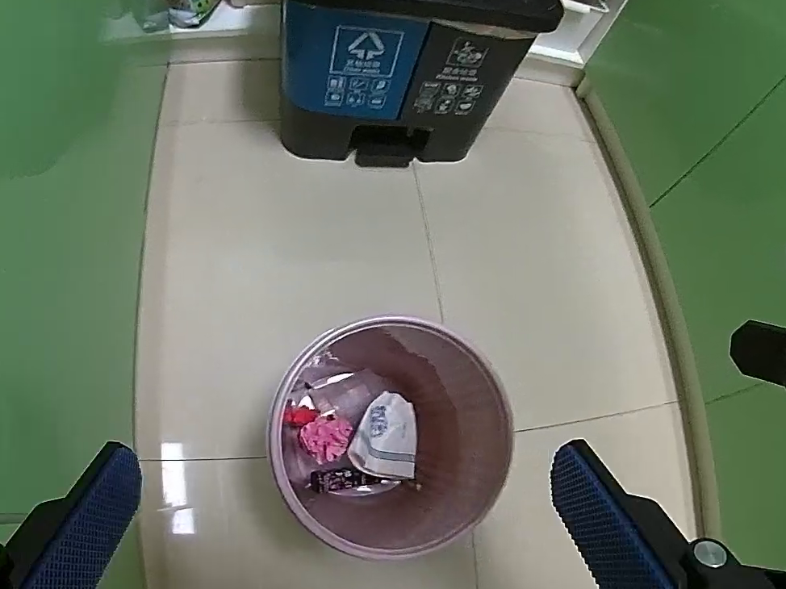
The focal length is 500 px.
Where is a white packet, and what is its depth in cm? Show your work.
Pixel: (386, 429)
Opposite edges: (380, 478), (385, 391)
Apparent span = √((385 − 380)² + (478 − 391)²) = 87 px
Physical span ≈ 10.0 cm
Distance from the camera = focal length × physical span ÷ apparent span = 500 × 10.0 ÷ 87 = 57.5 cm
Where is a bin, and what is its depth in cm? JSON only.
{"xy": [482, 475], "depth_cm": 43.1}
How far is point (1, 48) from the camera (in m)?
0.231
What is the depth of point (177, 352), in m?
0.696
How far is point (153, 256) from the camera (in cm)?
74.3
